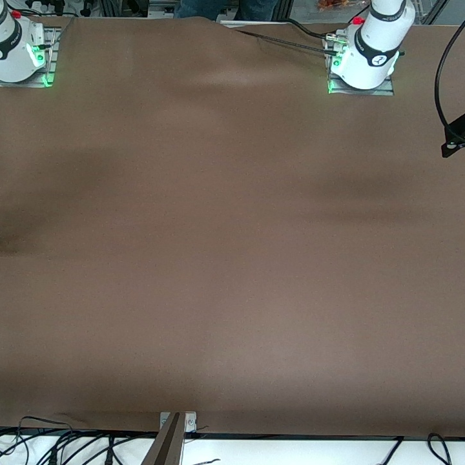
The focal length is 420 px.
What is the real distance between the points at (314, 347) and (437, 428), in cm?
31.7
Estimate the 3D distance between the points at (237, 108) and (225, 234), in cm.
38.6
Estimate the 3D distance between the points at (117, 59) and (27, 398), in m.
0.973
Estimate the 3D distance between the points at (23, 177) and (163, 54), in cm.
55.4
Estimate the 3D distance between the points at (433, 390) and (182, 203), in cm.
75.2
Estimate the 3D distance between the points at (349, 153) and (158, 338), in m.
0.726
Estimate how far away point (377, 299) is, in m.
1.048
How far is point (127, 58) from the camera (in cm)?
127.3
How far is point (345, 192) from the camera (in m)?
1.139
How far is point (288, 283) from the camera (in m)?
1.061
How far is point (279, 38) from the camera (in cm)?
129.8
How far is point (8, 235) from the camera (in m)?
1.104
